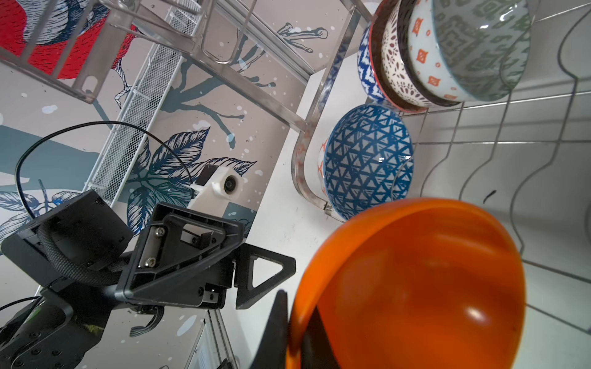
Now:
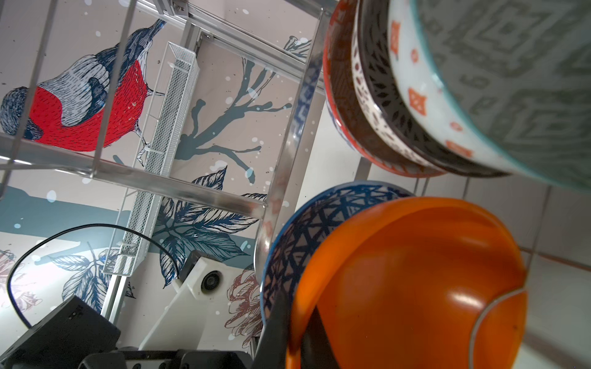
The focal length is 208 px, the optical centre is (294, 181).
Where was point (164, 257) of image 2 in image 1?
[133, 208]
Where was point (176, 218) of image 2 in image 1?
[151, 169]
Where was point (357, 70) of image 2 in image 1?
[392, 39]
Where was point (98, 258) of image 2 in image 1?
[51, 200]
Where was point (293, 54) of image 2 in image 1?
[284, 40]
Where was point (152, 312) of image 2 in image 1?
hidden
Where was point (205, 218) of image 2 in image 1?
[182, 174]
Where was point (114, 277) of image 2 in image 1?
hidden
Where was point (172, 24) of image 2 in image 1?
out of view
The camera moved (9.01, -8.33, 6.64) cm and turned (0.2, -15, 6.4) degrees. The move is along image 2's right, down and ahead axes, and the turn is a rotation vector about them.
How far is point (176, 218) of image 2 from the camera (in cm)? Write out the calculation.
In image 1: (151, 169)
Lens distortion: small
With the camera's turn undone = (151, 169) rotated by (-0.2, 15, -6.4) degrees = (220, 182)
Shift in x = 220 - 176 = 44 px
Pixels from centre = 220 - 294 = -74 px
Depth = (focal length · move right - pixels from centre · move ahead) / shift = (208 · 9.01 - (-74) · 6.64) / 44 = (1874.08 - (-491.36)) / 44 = 2365.44 / 44 = 53.8 cm
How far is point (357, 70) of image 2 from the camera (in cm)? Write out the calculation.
In image 1: (392, 39)
Lens distortion: small, but non-square pixels can throw off triangulation
Estimated depth ≈ 9.2 cm
